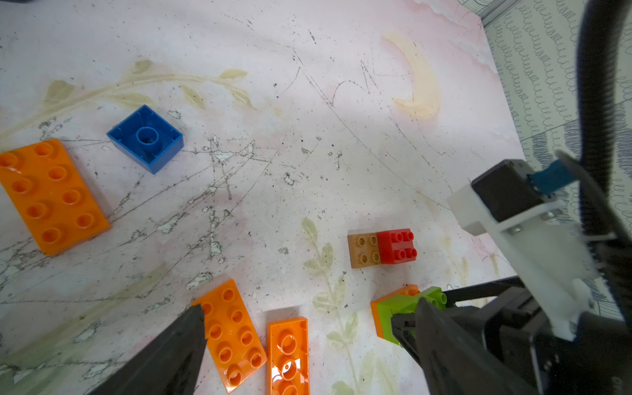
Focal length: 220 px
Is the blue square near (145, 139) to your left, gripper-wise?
yes
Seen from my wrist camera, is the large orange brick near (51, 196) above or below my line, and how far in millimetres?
26 millimeters up
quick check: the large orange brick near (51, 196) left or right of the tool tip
left
